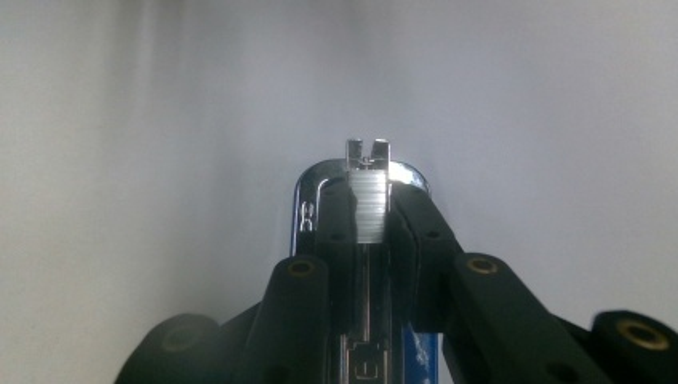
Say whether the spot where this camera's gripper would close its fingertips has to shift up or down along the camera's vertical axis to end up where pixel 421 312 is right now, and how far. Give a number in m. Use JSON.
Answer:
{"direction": "down", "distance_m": 0.019}

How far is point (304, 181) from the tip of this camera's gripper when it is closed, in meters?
0.032

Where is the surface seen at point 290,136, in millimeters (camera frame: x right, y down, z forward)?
(-23, -26, 165)

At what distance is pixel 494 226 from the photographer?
149 mm

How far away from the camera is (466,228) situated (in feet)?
0.487

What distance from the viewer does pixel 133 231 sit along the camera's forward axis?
5.90 inches

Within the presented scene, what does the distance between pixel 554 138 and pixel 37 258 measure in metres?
0.236

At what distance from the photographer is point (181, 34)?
187mm

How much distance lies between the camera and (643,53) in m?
0.179

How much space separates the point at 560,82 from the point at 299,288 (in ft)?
0.582

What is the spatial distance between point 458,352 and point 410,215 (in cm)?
3.1

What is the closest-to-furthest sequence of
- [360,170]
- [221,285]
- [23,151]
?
[360,170], [221,285], [23,151]

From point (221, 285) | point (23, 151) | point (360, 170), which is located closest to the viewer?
point (360, 170)

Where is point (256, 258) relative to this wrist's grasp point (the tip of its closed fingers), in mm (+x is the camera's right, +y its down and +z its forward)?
(-43, 21, 33)

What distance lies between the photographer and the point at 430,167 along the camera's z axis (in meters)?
0.158

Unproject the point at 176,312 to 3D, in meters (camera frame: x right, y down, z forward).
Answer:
(-0.064, 0.048, 0.138)

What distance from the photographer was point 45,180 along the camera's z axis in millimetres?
159

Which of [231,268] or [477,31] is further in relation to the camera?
[477,31]

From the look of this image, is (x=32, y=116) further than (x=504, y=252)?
Yes

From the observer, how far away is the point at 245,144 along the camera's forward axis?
6.44 inches

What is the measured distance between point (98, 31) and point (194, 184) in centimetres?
11.2

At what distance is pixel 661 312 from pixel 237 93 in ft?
0.673

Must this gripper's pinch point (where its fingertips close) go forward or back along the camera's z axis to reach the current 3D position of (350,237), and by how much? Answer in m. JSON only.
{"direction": "back", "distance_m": 0.037}

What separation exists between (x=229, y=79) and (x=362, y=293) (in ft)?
0.445

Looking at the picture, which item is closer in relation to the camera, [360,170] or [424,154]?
[360,170]

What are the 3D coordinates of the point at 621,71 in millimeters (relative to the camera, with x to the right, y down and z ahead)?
(144, -61, 175)

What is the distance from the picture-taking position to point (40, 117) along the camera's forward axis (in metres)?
0.170
